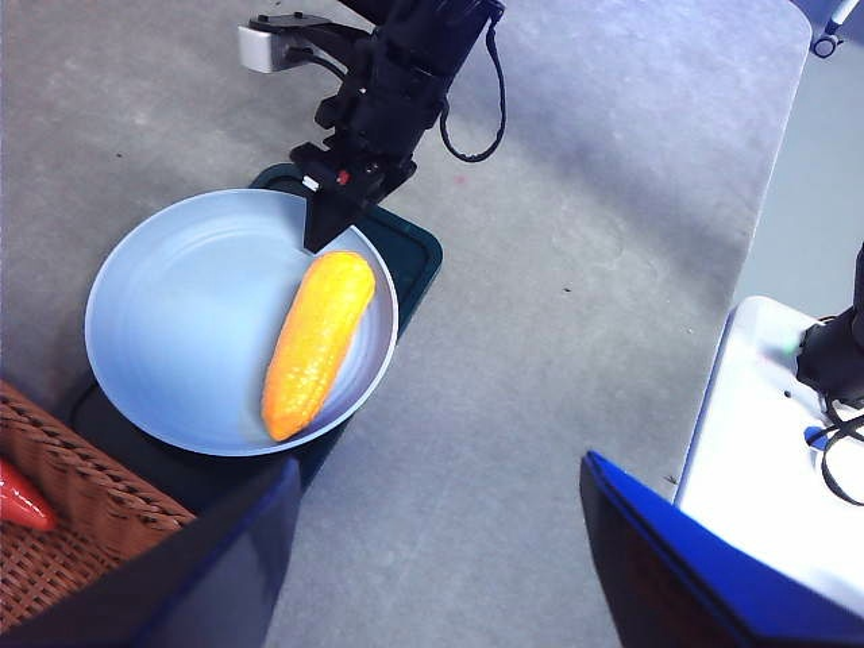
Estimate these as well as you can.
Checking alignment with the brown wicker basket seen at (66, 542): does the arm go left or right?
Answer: Left.
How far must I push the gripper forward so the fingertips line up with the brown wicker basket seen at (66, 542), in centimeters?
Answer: 18.4 centimeters.
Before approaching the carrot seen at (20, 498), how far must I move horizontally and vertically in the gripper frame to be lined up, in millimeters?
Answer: 236 millimeters to the left and 140 millimeters down.
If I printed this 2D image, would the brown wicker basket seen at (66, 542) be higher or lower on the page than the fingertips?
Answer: Lower.
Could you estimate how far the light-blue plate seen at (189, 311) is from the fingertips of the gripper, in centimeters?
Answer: 36.9 centimeters.
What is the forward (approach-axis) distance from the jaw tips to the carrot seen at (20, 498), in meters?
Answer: 0.182 meters.
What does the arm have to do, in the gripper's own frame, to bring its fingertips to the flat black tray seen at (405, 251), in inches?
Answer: 1.2 inches to the left, 1.8 inches down and 14.8 inches forward.
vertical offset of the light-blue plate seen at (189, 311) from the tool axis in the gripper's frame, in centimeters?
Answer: 7.4 centimeters down.
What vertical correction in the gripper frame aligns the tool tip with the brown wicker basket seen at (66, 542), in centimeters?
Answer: 17.1 centimeters down.
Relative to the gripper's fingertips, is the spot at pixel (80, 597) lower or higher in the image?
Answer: Lower.
